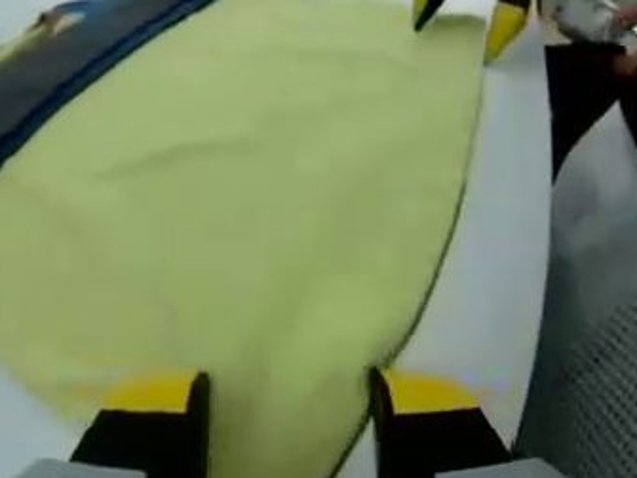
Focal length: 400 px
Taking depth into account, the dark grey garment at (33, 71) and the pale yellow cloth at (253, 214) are twenty-five centimetres apart.
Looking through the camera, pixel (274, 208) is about seventeen centimetres away.
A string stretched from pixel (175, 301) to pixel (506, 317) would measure thirteen centimetres.
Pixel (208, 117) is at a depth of twenty-one centimetres.
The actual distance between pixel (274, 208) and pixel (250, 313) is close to five centimetres.
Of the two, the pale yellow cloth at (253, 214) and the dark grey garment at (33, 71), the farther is the dark grey garment.
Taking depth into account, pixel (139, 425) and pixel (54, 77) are twenty-eight centimetres apart.
